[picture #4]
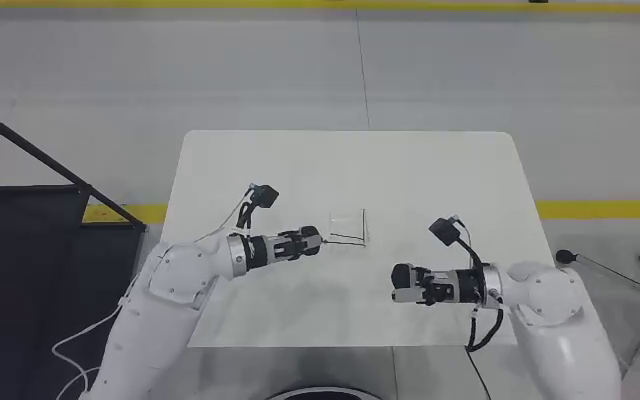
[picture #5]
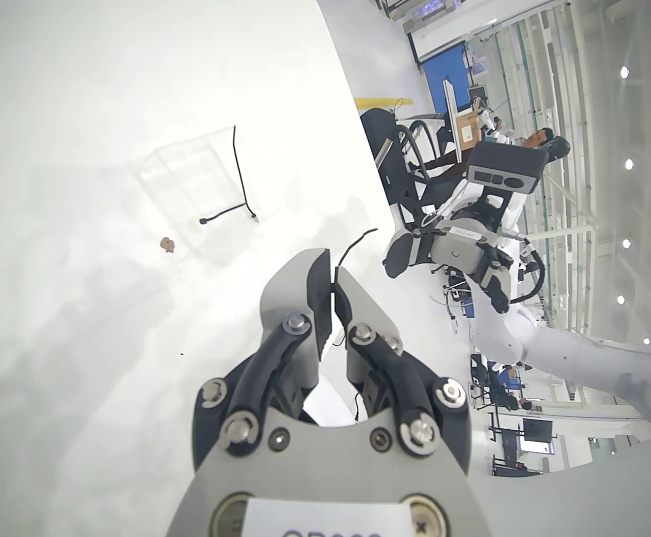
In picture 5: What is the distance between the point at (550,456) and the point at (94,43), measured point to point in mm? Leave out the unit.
6567
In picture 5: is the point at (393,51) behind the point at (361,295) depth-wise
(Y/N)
Y
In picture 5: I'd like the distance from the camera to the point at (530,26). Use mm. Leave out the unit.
3646
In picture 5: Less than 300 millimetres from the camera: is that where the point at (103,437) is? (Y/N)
Y
